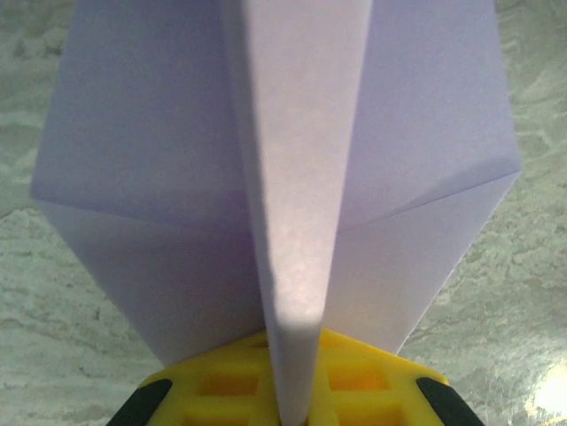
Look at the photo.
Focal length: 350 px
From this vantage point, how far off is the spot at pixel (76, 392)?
96 millimetres.
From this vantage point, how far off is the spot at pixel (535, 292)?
119 millimetres.
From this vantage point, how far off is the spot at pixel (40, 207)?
80 millimetres.
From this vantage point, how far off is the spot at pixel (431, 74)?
80 millimetres.
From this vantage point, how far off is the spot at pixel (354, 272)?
87 millimetres.
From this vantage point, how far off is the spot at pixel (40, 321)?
88 millimetres.
